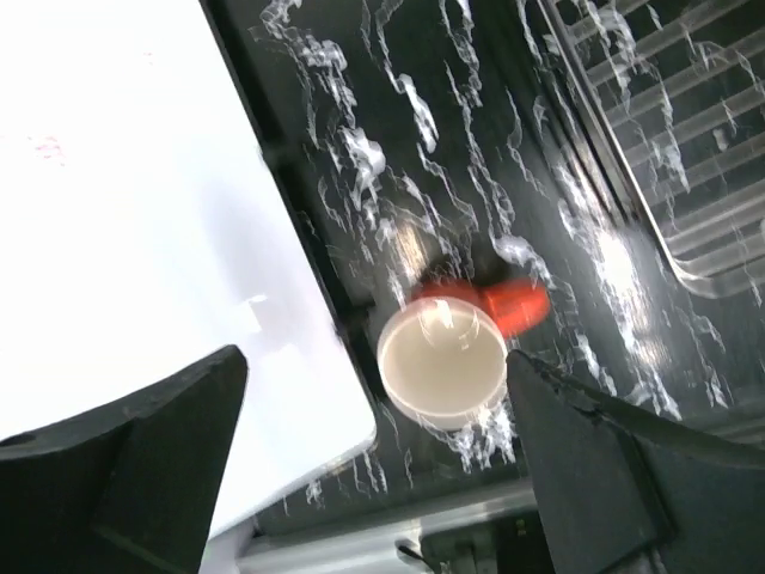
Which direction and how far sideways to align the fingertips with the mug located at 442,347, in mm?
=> 39 millimeters right or so.
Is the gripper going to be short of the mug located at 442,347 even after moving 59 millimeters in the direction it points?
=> Yes.
